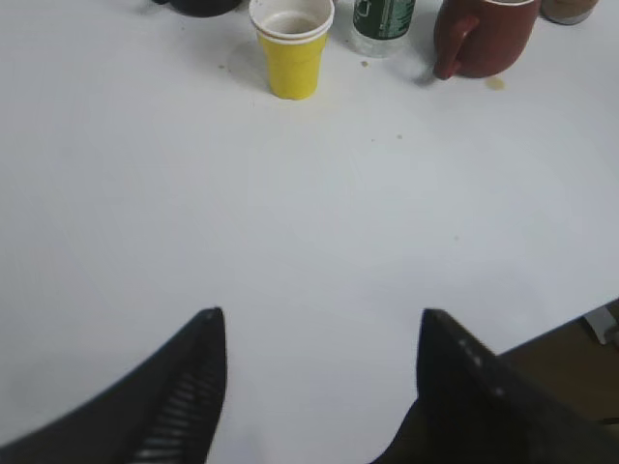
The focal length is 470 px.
1. What's the depth of pixel (19, 370) in this frame in cm?
Around 32.5 centimeters.
2. How distant is pixel (14, 97) from the yellow cup at (292, 47) in cm?
Around 27.0 centimeters.
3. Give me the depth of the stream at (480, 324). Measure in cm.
Not found.
4. What depth would a depth sensor at the camera report for pixel (513, 188) in cm?
Around 41.2 centimeters.
